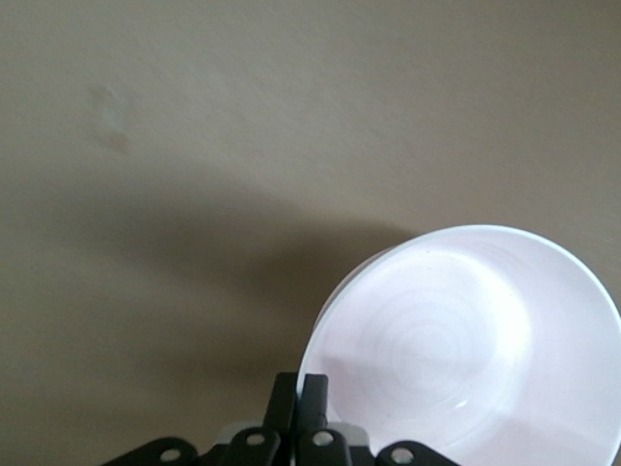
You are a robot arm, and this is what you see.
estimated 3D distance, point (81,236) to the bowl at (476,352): 7.6 inches.
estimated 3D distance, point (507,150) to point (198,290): 7.1 inches.
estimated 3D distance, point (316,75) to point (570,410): 7.2 inches.
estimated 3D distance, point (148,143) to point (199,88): 1.4 inches.
